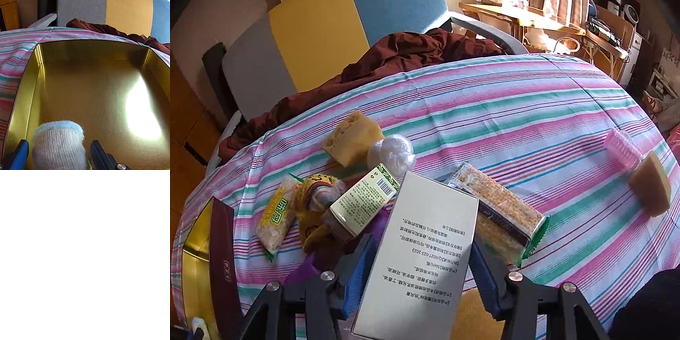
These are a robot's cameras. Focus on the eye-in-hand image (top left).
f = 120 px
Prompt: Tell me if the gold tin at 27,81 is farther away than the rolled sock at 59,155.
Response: yes

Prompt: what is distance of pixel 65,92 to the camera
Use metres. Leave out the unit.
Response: 0.211

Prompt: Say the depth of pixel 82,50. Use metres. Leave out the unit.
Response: 0.280

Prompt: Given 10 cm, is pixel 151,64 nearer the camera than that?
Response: no

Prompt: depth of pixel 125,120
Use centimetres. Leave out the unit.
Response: 18.1

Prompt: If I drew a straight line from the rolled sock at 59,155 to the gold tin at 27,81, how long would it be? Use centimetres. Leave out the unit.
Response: 12.6

